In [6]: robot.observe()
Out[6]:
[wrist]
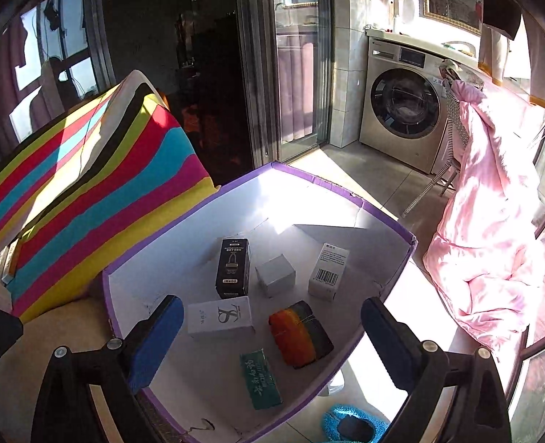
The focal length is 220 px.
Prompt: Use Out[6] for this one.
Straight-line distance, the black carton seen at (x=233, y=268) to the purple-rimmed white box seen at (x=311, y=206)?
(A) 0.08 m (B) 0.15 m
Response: (B)

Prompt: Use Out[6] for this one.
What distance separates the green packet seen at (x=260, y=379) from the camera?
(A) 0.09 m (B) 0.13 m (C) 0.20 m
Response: (C)

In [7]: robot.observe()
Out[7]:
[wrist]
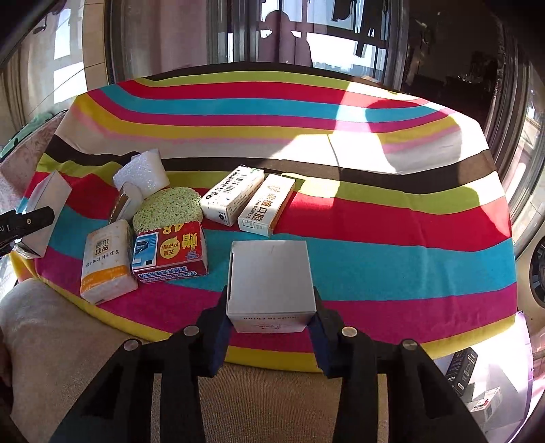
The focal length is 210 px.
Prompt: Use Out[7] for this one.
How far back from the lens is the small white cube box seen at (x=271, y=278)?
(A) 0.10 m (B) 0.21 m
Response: (A)

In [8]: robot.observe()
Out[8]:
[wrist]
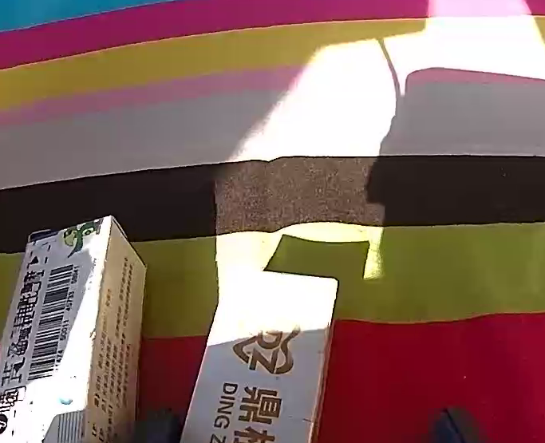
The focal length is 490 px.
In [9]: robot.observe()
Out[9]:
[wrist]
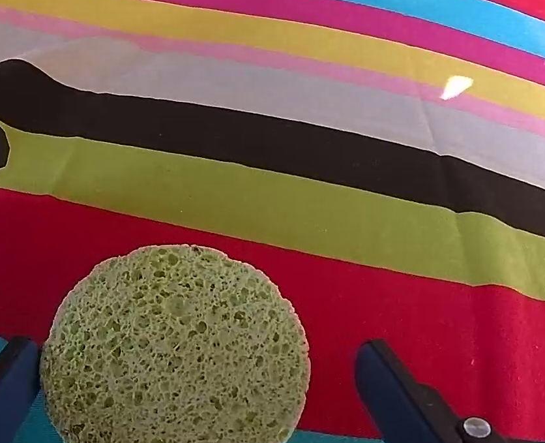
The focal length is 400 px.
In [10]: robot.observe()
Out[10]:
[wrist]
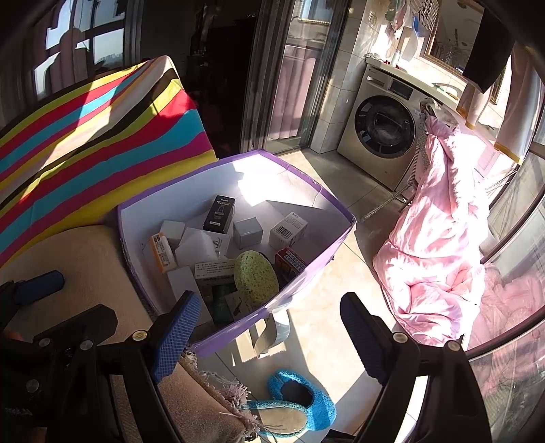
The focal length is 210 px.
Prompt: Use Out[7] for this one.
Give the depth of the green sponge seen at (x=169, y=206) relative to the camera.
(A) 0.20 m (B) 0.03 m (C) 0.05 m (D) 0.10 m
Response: (A)

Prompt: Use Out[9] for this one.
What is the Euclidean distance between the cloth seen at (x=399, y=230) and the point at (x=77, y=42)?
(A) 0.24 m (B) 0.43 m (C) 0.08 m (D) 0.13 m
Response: (A)

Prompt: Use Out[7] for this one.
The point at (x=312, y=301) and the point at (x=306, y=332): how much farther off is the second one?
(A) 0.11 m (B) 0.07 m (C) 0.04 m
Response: (C)

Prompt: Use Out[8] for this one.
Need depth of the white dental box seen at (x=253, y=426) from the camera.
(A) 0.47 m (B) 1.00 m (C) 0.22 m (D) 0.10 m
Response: (D)

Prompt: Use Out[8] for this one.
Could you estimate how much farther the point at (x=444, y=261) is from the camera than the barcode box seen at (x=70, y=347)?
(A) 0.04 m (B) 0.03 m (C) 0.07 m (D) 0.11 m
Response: (A)

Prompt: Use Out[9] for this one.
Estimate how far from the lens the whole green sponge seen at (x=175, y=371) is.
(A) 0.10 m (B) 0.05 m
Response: (A)

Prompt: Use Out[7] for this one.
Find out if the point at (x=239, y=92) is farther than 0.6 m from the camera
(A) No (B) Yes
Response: (A)

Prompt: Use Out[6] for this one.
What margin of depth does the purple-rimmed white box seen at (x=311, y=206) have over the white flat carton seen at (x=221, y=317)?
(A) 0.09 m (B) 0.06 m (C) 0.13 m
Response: (A)

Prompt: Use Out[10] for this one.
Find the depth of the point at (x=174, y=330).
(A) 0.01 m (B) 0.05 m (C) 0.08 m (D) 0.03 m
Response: (C)

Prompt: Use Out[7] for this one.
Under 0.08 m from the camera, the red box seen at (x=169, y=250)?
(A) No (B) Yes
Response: (A)

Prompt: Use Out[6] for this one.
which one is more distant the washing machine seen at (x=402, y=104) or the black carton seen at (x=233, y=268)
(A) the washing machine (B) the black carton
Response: (A)

